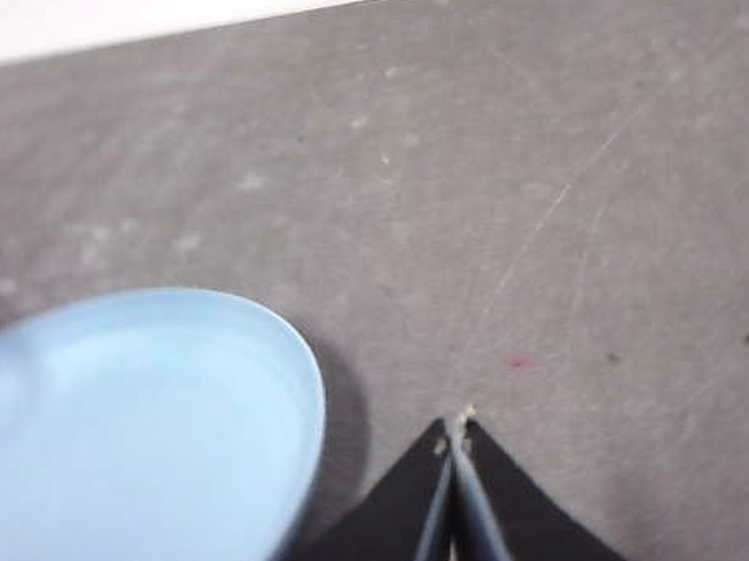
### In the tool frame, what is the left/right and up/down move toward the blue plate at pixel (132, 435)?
12.9cm to the left, 8.9cm down

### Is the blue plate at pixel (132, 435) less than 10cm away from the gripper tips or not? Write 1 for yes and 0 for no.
0

